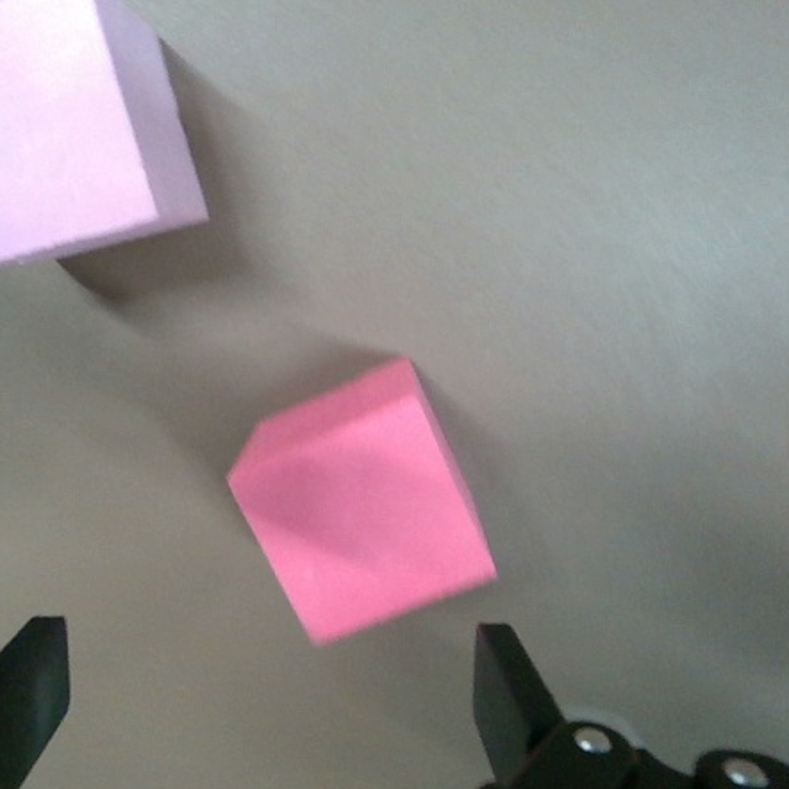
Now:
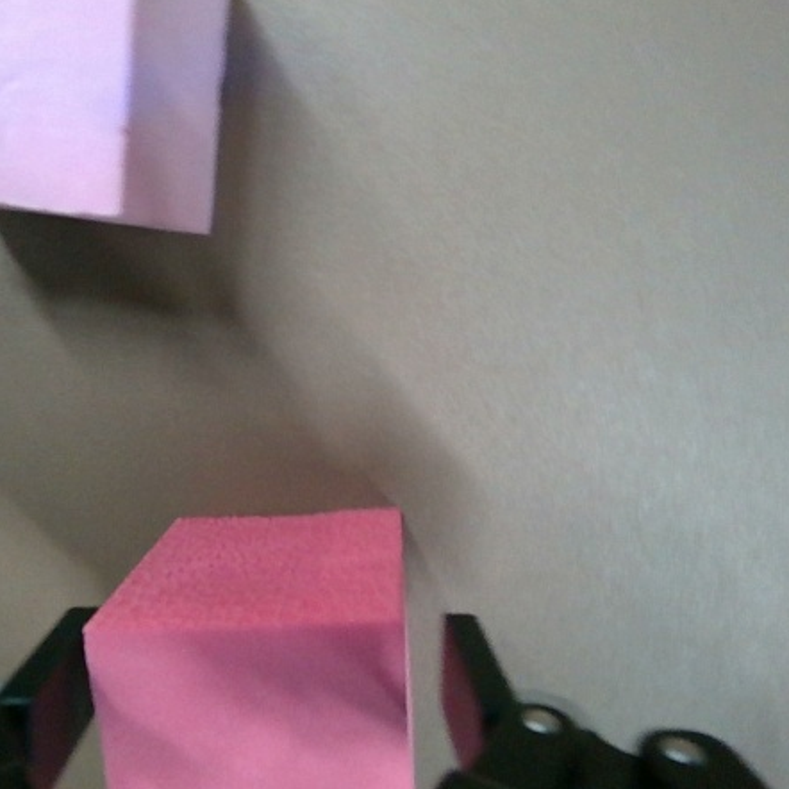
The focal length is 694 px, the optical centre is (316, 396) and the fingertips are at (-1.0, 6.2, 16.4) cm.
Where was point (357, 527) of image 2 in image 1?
[381, 375]
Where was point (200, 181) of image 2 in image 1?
[191, 184]
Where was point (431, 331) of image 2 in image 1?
[381, 226]
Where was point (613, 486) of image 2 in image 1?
[547, 283]
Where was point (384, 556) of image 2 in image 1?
[404, 381]
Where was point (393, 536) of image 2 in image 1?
[408, 371]
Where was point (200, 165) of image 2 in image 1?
[187, 173]
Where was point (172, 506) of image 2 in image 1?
[251, 412]
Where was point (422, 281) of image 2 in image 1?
[363, 194]
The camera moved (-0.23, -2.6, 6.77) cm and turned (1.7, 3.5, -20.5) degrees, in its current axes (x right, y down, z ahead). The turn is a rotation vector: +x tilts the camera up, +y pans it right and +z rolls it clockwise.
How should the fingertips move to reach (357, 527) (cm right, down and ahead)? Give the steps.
Match in image 1: (381, 375)
Lens distortion: small
Corrected for the turn = (381, 375) rotated by (-1.7, -3.5, 20.5) degrees = (339, 412)
Shift in y = 412 - 527 = -115 px
Pixels from centre = 412 - 396 = 16 px
Depth = (focal length * move down - pixels from centre * move ahead) / shift = (694 * (-2.6) - 16 * 6.77) / (-115) = (-1804.4 - 108.32) / (-115) = -1912.72 / (-115) = 16.6 cm
Right of the camera = (x - centre x) * depth / focal length = (357 - 316) * 16.6 / 694 = 1.0 cm
Down from the camera = (y - centre y) * depth / focal length = (527 - 396) * 16.6 / 694 = 3.1 cm
Offset = (right, down, depth) - fingertips = (1.0, 3.1, 16.6) - (-1.0, 6.2, 16.4) = (2.0, -3.1, 0.2) cm
Between the fingers? no
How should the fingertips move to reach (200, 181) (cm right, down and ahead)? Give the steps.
Match in image 1: (191, 184)
Lens distortion: small
Corrected for the turn = (191, 184) rotated by (-1.7, -3.5, 20.5) degrees = (228, 166)
Shift in x = 228 - 200 = 28 px
Pixels from centre = 228 - 316 = -88 px
Depth = (focal length * move right - pixels from centre * move ahead) / shift = (694 * (-0.23) - (-88) * 6.77) / 28 = (-159.62 - (-595.76)) / 28 = 436.14 / 28 = 15.6 cm
Right of the camera = (x - centre x) * depth / focal length = (200 - 316) * 15.6 / 694 = -2.6 cm
Down from the camera = (y - centre y) * depth / focal length = (181 - 396) * 15.6 / 694 = -4.8 cm
Offset = (right, down, depth) - fingertips = (-2.6, -4.8, 15.6) - (-1.0, 6.2, 16.4) = (-1.6, -11.0, -0.8) cm
Between the fingers? no
